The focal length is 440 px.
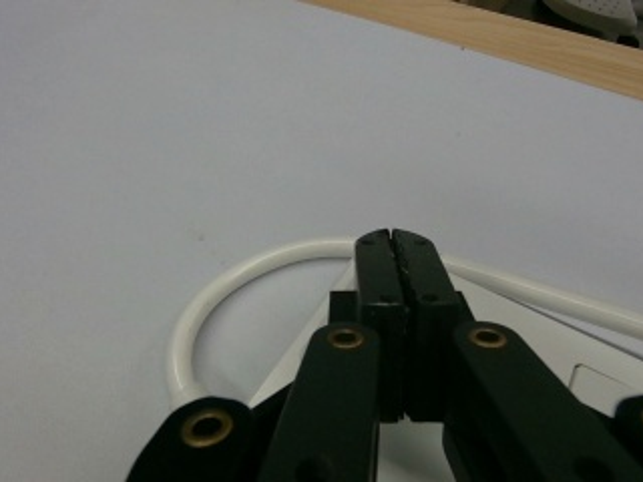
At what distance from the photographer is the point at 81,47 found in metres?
0.257

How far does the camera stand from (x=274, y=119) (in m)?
0.204

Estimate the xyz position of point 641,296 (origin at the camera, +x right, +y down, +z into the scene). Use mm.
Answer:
(105, 18, 134)

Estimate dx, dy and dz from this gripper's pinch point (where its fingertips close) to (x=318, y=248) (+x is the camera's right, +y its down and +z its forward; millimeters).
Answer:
(-18, -4, 35)

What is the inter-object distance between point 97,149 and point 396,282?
16.7cm

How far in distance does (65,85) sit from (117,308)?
0.149 meters

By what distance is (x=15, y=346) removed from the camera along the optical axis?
0.140 metres

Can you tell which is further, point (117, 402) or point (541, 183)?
point (541, 183)

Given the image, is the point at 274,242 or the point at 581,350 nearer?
the point at 581,350

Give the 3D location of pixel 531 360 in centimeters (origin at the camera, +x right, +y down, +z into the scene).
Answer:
(3.1, 1.8, 6.2)

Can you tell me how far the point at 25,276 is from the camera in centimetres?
15.6

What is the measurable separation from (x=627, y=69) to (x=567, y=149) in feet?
0.417

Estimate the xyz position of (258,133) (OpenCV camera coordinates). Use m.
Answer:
(-0.028, -0.048, 0.199)

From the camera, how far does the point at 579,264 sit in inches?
5.66

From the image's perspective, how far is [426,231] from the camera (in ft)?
0.515

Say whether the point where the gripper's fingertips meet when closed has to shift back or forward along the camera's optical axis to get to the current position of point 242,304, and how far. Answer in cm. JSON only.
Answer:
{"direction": "forward", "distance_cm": 3.1}

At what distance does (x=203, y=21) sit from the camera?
27.0 cm

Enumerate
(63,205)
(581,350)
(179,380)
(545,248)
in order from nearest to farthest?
(581,350)
(179,380)
(545,248)
(63,205)

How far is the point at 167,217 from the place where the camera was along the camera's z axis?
0.169 meters

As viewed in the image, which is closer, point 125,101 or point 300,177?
point 300,177

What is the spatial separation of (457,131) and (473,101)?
26mm

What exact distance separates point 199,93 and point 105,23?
108 millimetres

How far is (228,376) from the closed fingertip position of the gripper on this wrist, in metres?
0.057

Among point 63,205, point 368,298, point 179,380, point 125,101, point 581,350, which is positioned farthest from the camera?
point 125,101

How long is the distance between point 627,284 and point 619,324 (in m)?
0.025

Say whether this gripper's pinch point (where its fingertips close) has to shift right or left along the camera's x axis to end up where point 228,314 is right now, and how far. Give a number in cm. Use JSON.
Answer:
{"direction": "left", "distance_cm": 4.6}

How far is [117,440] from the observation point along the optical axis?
119mm
